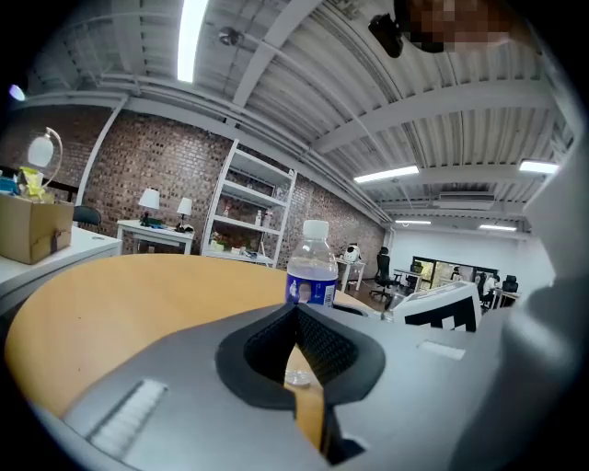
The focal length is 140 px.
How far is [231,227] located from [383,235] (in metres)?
6.10

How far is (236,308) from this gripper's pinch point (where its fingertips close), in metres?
0.28

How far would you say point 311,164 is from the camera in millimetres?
2636

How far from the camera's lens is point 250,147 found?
2149mm

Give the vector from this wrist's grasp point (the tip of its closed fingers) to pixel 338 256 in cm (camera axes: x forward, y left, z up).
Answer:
(366.0, -123.3, -56.3)

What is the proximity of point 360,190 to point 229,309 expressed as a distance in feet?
12.31

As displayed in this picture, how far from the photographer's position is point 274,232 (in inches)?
74.50

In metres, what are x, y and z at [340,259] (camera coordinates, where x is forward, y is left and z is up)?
(3.217, -1.131, -0.618)

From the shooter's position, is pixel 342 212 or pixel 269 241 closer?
pixel 269 241

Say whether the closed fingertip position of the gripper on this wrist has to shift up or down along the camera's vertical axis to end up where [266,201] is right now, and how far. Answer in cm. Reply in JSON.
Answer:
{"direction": "up", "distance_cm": 52.6}

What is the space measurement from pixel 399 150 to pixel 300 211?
2.33m

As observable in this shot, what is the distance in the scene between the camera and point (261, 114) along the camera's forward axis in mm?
1974

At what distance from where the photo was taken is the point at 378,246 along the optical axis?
5370 millimetres

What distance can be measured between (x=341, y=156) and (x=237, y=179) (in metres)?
2.26

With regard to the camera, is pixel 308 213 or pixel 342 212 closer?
pixel 308 213

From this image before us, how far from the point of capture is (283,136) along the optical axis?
207.1 cm

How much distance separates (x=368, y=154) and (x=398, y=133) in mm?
766

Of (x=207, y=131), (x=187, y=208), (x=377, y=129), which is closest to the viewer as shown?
(x=187, y=208)

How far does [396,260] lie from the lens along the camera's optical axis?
467.1 centimetres

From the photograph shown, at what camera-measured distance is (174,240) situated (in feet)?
3.74

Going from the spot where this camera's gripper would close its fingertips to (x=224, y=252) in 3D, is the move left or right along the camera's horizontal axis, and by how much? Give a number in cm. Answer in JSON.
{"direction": "left", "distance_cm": 86.1}

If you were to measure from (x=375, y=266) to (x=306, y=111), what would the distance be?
231.29 inches

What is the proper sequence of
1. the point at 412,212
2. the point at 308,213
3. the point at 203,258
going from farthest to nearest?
the point at 412,212 > the point at 308,213 > the point at 203,258

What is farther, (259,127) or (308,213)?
(308,213)

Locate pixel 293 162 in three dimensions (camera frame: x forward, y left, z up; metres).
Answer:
(2.667, 0.021, 1.489)

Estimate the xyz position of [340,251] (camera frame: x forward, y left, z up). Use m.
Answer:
(3.796, -1.301, -0.490)

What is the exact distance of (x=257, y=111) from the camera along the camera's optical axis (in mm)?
1918
